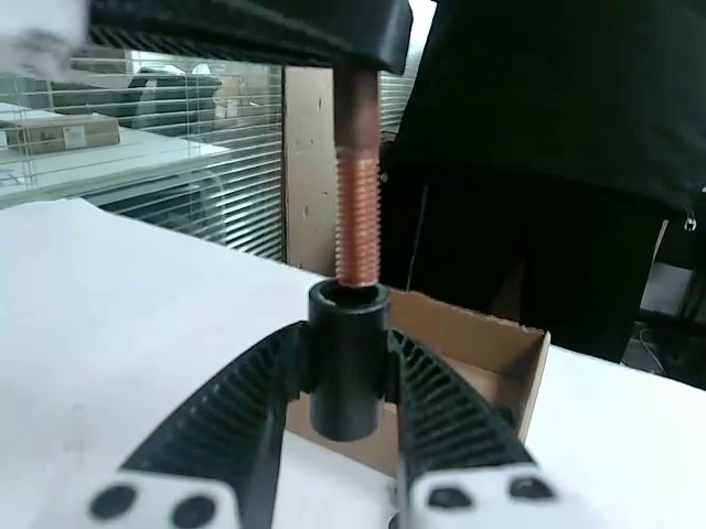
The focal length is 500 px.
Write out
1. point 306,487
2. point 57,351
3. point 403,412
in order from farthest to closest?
point 57,351 → point 306,487 → point 403,412

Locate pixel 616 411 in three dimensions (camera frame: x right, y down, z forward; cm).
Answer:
(21.0, 12.2, 41.5)

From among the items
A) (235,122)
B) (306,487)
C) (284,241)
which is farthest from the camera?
(284,241)

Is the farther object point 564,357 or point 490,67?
point 490,67

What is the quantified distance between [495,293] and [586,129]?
1.081 feet

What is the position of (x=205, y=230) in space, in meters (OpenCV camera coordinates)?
(-0.347, -0.075, 1.098)

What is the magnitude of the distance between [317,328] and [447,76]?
716mm

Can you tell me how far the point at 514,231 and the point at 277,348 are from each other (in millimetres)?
766

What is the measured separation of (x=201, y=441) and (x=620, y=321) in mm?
868

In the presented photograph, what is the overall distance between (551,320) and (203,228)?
734 mm

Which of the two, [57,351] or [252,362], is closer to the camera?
[252,362]

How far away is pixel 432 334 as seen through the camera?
44.6 cm

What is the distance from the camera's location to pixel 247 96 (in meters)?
1.09

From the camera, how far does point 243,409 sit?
0.326ft

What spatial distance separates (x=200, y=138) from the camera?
41.27 inches

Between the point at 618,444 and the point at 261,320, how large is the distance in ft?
1.08

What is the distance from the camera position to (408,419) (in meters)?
0.10

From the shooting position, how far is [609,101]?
67.8cm

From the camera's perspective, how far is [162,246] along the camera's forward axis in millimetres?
646

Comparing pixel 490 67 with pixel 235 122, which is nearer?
pixel 490 67

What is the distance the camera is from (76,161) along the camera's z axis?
893 mm

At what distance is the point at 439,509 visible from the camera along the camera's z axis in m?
0.07

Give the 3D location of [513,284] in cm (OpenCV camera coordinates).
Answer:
(27.4, 3.7, 90.5)
